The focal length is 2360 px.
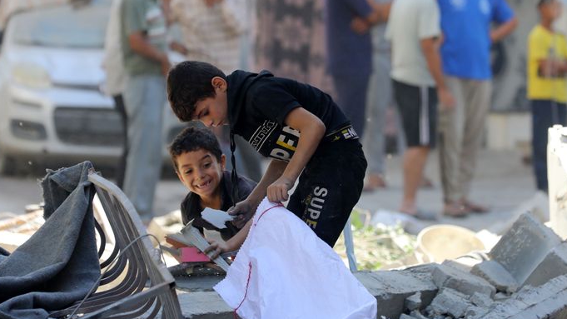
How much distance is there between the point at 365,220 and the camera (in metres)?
18.1

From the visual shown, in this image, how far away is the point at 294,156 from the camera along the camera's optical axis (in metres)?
9.77

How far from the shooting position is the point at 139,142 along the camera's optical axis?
717 inches

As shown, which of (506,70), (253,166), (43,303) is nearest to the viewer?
(43,303)

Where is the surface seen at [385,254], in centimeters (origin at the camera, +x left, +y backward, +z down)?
(-66, -1532, 62)

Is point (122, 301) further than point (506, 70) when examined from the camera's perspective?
No

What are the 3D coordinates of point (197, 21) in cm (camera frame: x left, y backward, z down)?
(72, -1969, -116)

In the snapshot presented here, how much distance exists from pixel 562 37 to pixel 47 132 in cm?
503

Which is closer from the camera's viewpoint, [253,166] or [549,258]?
[549,258]

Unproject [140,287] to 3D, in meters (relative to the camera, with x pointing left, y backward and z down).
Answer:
(0.57, -9.39, 0.51)

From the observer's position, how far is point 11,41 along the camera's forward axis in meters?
24.0

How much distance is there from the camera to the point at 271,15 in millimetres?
28857

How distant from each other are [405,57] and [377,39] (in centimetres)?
467

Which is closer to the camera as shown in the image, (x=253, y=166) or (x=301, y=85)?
(x=301, y=85)

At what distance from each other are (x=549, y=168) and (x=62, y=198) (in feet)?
11.9

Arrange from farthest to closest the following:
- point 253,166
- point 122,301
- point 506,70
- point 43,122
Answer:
point 506,70 > point 43,122 > point 253,166 > point 122,301

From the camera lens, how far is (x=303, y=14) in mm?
29105

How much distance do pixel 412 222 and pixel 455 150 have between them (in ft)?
6.44

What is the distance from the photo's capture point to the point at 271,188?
31.8ft

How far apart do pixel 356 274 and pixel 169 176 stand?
12992 mm

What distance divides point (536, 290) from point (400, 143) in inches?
701

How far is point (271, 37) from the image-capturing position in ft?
94.7

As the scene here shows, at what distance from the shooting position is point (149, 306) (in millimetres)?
8824
